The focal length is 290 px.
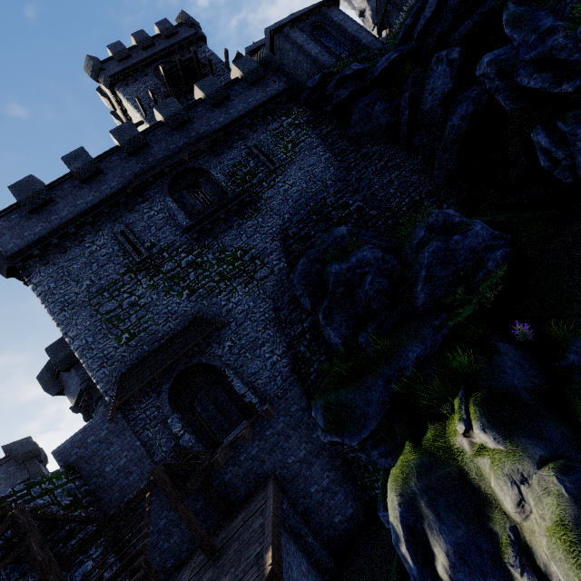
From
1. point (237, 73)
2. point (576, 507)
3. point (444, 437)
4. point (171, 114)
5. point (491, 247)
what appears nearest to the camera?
point (576, 507)

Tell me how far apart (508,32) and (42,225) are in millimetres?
23586

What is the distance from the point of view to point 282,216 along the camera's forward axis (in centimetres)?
1672

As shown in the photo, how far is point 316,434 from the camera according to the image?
1328cm

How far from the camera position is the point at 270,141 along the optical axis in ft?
60.0

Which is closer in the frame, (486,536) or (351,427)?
(486,536)

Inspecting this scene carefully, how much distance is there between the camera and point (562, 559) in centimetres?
468

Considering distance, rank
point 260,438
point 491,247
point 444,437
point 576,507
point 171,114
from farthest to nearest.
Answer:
point 171,114, point 260,438, point 491,247, point 444,437, point 576,507

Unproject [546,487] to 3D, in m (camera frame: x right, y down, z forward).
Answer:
(4.71, 3.63, 5.34)

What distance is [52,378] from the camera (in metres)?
19.3

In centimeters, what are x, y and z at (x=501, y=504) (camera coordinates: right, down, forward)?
(425, 431, 586)

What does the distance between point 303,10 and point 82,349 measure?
2877 centimetres

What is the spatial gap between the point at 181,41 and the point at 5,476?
133 ft

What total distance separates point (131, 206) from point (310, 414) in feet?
48.0

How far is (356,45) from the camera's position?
2098cm

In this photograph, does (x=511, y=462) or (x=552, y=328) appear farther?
(x=552, y=328)

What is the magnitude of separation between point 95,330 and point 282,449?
34.9 ft

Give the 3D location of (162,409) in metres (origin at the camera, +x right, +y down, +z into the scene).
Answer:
(-5.82, 5.45, 13.26)

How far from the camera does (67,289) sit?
14828 millimetres

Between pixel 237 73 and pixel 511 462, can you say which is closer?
pixel 511 462

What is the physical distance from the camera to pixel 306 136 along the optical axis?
731 inches

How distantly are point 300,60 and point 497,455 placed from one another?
25001 mm

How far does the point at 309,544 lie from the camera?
37.2 feet
